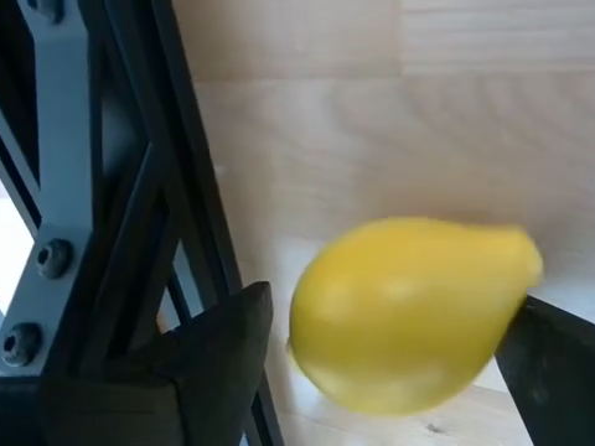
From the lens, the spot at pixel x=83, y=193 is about 9.4cm away.
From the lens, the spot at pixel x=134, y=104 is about 10.1cm away.
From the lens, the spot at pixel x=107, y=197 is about 10.1cm away.
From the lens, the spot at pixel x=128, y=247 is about 10.1cm away.
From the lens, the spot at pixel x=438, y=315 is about 8.4cm away.
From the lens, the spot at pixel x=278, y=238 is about 12.7cm away.
